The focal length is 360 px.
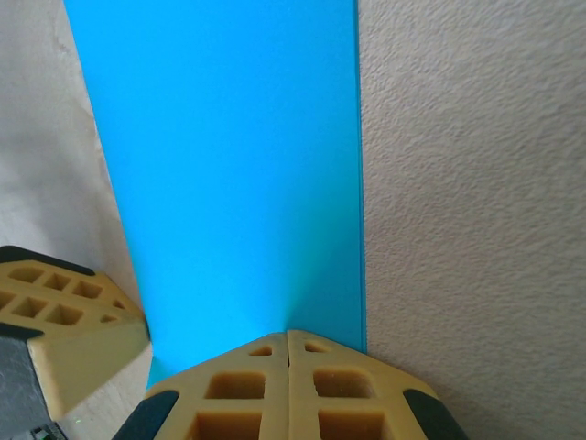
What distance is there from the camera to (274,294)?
0.297 feet

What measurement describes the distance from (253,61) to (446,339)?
64mm

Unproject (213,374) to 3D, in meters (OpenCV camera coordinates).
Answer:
(-0.015, 0.030, 0.070)

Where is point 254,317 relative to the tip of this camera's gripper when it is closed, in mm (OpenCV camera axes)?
(-11, -6, 6)

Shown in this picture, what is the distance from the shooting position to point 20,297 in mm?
132

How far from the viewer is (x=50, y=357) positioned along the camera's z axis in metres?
0.119

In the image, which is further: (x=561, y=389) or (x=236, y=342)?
(x=236, y=342)

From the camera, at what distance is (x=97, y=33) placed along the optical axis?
0.104m

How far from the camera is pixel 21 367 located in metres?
0.118

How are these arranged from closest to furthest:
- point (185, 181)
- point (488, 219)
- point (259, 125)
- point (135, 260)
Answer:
1. point (488, 219)
2. point (259, 125)
3. point (185, 181)
4. point (135, 260)

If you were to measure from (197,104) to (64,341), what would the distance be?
95mm

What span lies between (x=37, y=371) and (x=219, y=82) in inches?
4.48

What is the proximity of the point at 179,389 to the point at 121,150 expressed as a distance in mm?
83

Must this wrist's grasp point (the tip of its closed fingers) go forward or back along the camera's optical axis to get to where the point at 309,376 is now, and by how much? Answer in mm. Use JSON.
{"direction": "back", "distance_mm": 25}

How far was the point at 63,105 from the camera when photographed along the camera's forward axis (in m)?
0.135

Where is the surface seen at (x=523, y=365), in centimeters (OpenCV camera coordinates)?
(3.7, 2.4, 5.7)

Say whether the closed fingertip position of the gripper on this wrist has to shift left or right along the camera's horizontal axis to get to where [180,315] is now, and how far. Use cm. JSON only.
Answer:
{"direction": "left", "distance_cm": 4.0}

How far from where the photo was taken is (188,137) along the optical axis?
93 millimetres

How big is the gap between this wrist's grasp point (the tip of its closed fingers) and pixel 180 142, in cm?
6.2

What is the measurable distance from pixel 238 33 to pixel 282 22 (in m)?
0.011

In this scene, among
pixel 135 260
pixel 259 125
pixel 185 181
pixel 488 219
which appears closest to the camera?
pixel 488 219

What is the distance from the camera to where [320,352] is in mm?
81

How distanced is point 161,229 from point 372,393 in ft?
0.266

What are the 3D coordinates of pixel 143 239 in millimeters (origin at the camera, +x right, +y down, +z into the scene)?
(-52, 8, 127)

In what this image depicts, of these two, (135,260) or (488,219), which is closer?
(488,219)

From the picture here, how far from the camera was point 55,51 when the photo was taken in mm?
126

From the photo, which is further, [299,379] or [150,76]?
[150,76]
